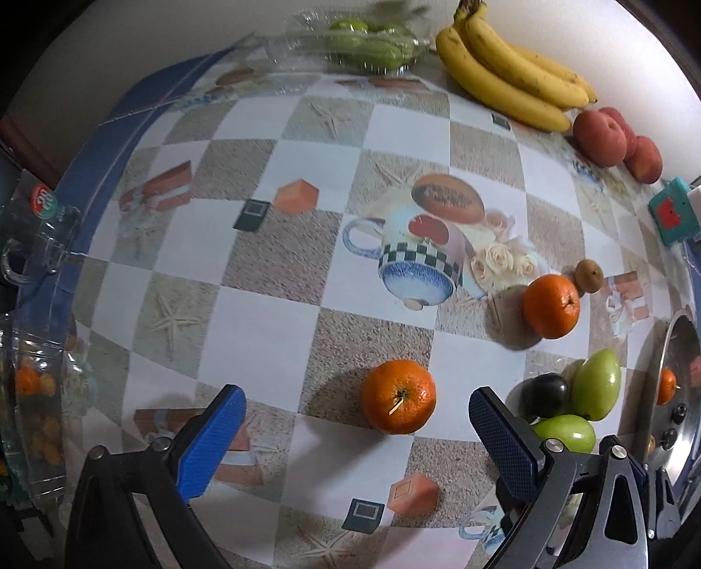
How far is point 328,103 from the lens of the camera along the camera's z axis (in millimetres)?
185

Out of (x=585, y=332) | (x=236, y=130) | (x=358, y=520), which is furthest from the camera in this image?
(x=236, y=130)

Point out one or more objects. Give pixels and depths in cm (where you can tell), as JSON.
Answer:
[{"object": "glass mug", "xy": [42, 227]}, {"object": "small orange", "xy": [398, 396], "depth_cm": 11.3}, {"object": "clear container", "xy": [34, 408]}]

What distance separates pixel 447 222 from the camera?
16.3 cm

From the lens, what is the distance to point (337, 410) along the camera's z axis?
0.458 feet

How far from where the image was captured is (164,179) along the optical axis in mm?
172

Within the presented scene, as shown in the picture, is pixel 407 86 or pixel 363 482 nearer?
pixel 363 482

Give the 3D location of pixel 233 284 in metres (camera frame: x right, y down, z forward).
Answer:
(-0.075, -0.015, 0.154)

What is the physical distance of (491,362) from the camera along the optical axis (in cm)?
14.5

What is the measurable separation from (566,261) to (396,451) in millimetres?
185

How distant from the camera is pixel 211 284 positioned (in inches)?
6.06

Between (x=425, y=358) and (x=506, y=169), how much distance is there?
6.57 inches

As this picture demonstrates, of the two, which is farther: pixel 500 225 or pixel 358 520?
pixel 500 225

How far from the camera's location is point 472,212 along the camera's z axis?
16.5 centimetres

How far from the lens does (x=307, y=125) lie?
0.586 feet

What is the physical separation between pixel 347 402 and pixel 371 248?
0.090m

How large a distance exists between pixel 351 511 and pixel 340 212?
18.4 cm

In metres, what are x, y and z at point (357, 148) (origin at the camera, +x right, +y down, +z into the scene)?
(0.002, -0.119, 0.174)
